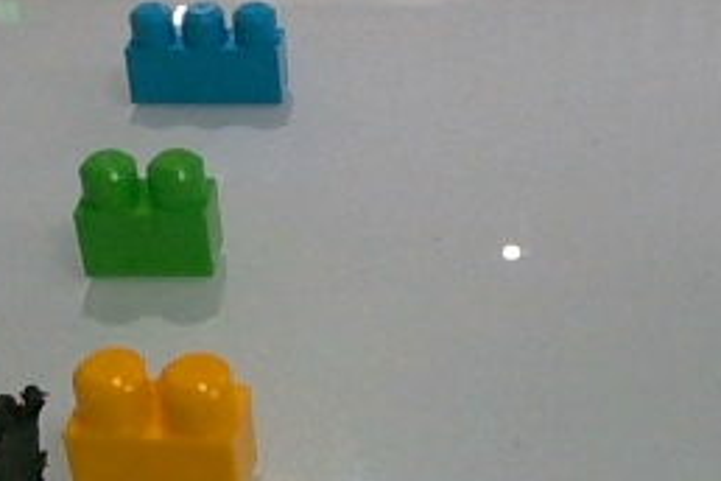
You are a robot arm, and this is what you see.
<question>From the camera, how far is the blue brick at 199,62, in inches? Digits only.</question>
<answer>27.4</answer>
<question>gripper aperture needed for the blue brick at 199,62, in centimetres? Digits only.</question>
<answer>6.2</answer>
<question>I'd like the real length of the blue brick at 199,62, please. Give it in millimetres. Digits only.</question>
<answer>99</answer>
